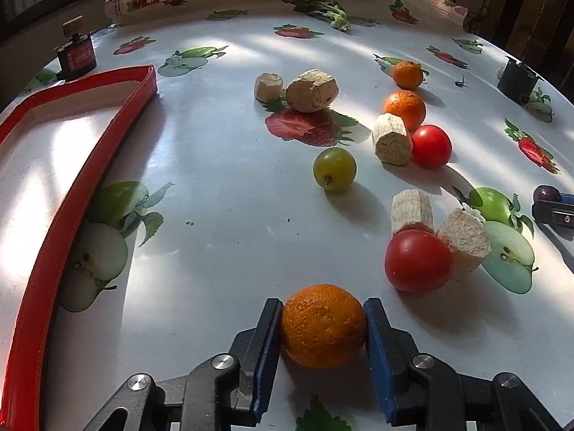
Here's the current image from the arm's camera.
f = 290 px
1. Along the horizontal axis of the image, is the red round tomato @ <419, 263> left or right of the orange @ <322, 329>?
right
2. Is the green grape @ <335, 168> thinner than 1.3 cm across?
No
3. To get to the orange @ <322, 329>, which way along the depth axis does the green grape move, closer to the camera or farther from it?
closer
